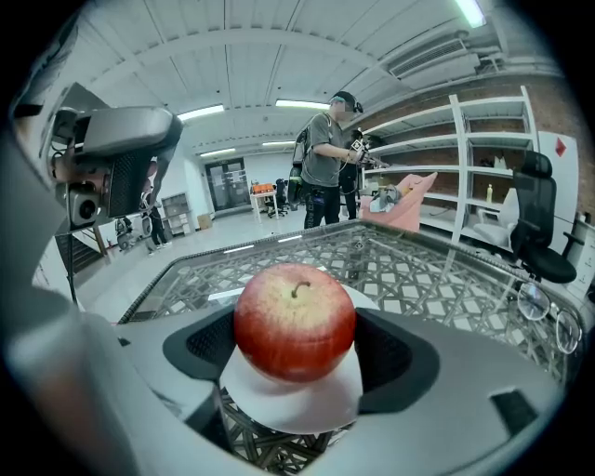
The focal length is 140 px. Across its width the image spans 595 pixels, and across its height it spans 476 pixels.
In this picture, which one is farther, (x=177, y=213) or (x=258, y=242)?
(x=177, y=213)

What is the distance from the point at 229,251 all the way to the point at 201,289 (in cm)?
13.2

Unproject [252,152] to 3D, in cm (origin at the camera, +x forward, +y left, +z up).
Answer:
(460.4, 180.5, 317.8)

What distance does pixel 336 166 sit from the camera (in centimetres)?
109.2

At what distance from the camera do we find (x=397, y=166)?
1956 millimetres

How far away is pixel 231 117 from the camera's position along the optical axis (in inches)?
92.68

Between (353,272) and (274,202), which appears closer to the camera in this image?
(353,272)

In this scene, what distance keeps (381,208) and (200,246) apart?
114.90 inches

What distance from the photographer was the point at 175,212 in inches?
119.23

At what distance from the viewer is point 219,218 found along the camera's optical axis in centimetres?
486.7

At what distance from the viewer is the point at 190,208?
3216 mm

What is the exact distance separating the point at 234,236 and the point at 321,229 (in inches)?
104.60

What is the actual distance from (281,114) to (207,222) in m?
3.589

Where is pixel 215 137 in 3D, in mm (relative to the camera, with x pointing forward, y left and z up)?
(3038, 2382, 2782)

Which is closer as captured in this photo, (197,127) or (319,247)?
(319,247)

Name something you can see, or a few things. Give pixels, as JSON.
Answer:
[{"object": "apple", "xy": [294, 321]}, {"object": "plate", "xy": [297, 409]}]

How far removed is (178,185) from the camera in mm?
2910

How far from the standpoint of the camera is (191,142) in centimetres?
285.6
